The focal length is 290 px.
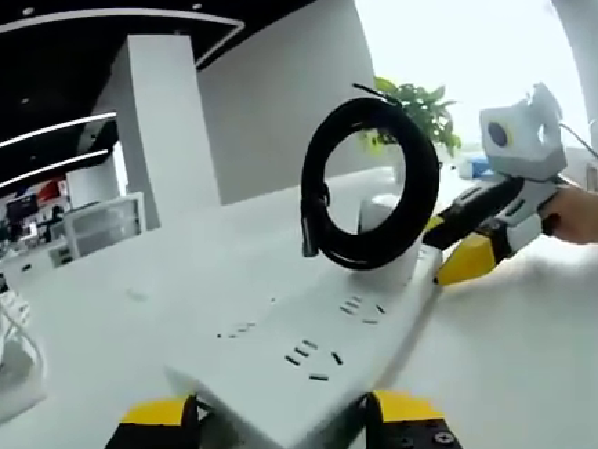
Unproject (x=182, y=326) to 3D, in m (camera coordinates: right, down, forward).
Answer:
(-0.091, 0.079, 0.207)

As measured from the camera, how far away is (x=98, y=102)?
339.3 cm

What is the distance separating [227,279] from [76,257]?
1238mm

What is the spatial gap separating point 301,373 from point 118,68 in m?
3.423

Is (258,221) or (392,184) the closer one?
(258,221)

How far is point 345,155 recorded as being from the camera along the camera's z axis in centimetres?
257.8

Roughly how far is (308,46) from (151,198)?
6.854 feet

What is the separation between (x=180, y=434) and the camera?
68mm

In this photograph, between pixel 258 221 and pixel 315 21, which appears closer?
pixel 258 221

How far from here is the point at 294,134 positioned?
9.410 ft

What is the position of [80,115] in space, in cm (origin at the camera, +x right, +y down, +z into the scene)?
(-338.6, -189.7, 348.4)

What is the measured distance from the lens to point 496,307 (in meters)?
0.161

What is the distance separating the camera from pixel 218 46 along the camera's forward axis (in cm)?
299.3

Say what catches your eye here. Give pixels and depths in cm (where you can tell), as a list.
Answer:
- white power strip (304, 364): 11.1 cm
- white desk (566, 384)

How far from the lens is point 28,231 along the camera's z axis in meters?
3.102

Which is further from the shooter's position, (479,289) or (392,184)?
(392,184)

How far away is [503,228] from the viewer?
175 millimetres

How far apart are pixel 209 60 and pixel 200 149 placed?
5.024 ft
